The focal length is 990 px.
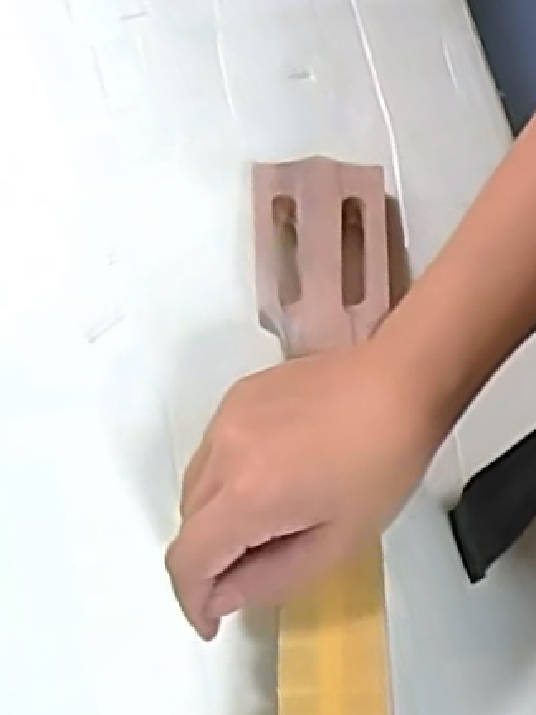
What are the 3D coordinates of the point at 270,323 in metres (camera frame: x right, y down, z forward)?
(0.001, -0.016, 0.445)

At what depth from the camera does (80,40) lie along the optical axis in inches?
21.00

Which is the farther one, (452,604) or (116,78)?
(116,78)

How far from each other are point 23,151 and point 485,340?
282 millimetres

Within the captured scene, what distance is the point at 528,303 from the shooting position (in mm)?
363

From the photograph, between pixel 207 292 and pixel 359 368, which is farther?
pixel 207 292

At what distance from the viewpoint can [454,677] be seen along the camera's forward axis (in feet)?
1.424

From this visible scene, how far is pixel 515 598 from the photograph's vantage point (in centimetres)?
44.2

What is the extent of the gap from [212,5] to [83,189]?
0.132 m

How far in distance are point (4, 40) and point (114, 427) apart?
0.228 meters

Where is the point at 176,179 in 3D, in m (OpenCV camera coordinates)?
(-0.048, -0.094, 0.515)

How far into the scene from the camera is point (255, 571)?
36.8 centimetres

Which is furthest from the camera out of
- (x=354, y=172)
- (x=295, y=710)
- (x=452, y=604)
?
(x=354, y=172)

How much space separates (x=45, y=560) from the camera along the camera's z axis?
469 mm

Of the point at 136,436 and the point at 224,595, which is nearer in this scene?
the point at 224,595

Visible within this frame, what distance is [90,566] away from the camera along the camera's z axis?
18.19 inches

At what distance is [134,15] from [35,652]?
330 millimetres

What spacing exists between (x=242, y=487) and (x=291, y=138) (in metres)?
0.237

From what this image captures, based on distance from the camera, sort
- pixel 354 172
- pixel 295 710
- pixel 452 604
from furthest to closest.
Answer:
pixel 354 172
pixel 452 604
pixel 295 710

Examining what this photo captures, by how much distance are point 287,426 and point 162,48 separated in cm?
26.7

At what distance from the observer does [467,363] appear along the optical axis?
364 millimetres

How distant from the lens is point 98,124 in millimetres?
521

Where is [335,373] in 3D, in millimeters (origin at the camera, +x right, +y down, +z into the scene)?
(25, 5, 379)
